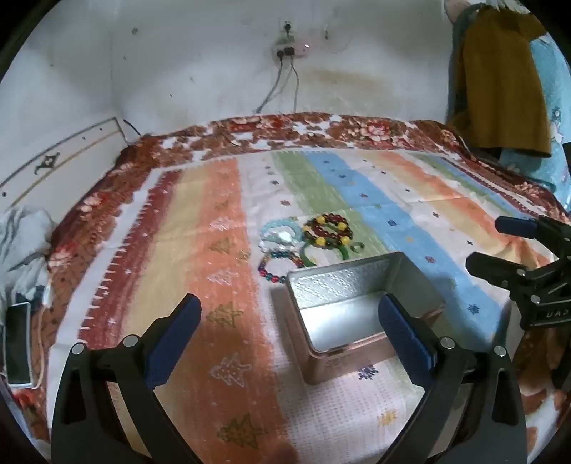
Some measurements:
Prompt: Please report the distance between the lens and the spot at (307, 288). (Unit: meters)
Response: 0.228 m

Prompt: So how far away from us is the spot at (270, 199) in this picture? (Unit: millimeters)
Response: 469 mm

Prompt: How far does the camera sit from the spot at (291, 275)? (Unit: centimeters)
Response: 21.0 cm

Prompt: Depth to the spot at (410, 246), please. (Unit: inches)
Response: 13.5 in

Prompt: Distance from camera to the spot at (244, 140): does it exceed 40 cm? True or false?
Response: True

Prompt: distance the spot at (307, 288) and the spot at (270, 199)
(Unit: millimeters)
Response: 283 mm

